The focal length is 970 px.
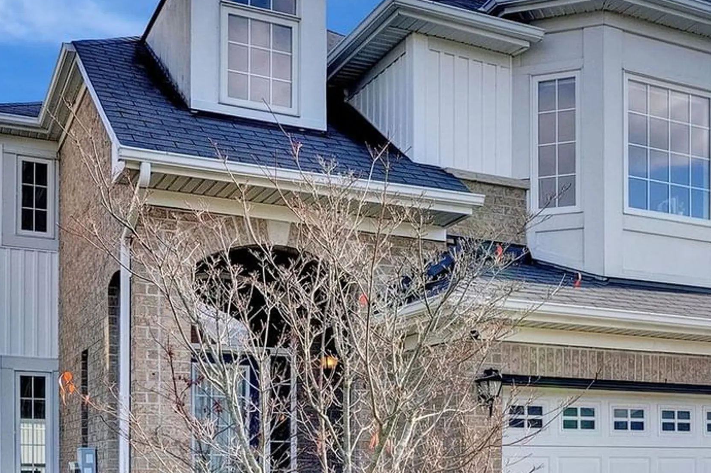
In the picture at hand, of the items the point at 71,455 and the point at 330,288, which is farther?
the point at 71,455

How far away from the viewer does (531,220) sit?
38.3 feet

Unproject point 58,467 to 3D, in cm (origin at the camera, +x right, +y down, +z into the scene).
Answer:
(-398, 315, 1334)

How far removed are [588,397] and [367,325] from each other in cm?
496

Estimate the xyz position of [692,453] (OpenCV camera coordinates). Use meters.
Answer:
(3.62, 2.33, 9.95)

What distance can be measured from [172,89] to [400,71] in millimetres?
2694

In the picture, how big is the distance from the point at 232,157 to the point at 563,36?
4.66m

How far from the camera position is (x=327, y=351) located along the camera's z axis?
8.52 metres

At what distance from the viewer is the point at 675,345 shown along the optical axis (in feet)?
32.0

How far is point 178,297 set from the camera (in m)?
5.72

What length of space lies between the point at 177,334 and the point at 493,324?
4.19m

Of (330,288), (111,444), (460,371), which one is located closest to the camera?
(330,288)

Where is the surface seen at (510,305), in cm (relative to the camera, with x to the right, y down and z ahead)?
(137, 61, 845)

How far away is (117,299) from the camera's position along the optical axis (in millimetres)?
10649

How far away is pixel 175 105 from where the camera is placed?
10.9 m

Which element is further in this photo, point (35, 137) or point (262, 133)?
point (35, 137)

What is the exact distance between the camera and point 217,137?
1017 centimetres

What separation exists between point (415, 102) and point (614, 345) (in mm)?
3861

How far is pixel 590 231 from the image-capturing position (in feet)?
37.2

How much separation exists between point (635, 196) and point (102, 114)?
20.0 feet

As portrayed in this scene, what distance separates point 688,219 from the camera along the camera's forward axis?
11750 millimetres

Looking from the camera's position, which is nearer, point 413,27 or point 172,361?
point 172,361

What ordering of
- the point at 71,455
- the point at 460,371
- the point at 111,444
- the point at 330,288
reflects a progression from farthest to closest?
the point at 71,455 > the point at 111,444 > the point at 460,371 > the point at 330,288
